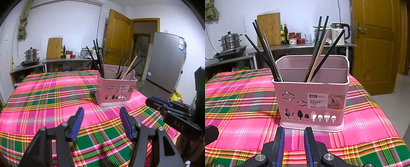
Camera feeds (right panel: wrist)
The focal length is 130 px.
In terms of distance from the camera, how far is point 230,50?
4.163ft

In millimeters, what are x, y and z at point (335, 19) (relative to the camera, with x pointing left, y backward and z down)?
(-400, -1675, -890)

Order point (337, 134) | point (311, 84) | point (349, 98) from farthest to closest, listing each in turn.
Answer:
1. point (349, 98)
2. point (337, 134)
3. point (311, 84)

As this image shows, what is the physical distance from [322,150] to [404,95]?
236.0cm

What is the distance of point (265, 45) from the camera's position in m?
0.245

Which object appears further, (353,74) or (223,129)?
(353,74)

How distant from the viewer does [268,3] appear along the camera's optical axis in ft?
4.880

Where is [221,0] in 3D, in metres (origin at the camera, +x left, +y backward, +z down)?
(1.133, -1.322, -1.211)

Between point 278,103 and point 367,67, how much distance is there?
159.8 cm

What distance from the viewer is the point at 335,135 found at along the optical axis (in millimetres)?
256

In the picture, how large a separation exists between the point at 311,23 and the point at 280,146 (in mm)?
1786

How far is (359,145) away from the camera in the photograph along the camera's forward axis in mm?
224

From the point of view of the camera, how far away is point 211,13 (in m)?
1.278

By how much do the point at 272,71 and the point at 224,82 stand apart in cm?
45.4

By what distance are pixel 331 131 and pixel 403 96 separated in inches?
83.94

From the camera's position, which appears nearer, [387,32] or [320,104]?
[320,104]

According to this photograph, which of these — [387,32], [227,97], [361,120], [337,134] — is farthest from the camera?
[387,32]

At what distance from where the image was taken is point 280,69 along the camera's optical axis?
0.927 feet

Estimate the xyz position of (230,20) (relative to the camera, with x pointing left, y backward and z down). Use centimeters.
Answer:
(100.9, -147.5, -90.0)

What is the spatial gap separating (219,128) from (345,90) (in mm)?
310

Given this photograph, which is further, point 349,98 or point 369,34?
point 369,34

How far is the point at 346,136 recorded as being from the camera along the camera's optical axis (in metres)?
0.248

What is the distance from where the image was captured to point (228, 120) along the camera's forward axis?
30.4 centimetres
